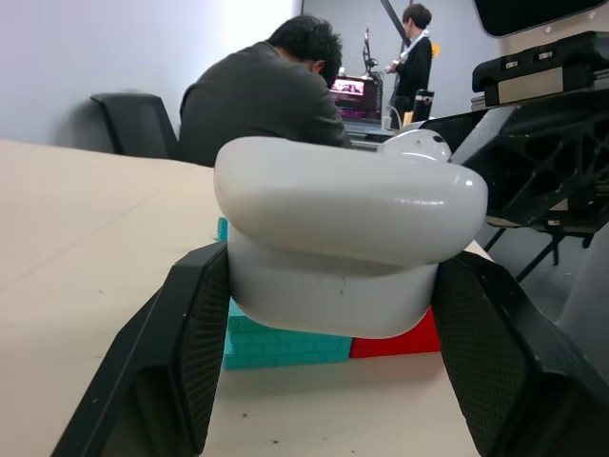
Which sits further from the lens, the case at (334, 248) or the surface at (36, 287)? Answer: The surface at (36, 287)
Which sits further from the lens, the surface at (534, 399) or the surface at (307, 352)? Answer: The surface at (307, 352)
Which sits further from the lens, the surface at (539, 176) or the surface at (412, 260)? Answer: The surface at (539, 176)
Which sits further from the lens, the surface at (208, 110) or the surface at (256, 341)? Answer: The surface at (208, 110)
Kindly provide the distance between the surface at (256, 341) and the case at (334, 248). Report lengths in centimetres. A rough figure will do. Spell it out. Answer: Eighteen centimetres
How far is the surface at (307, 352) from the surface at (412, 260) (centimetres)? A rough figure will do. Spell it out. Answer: Nineteen centimetres
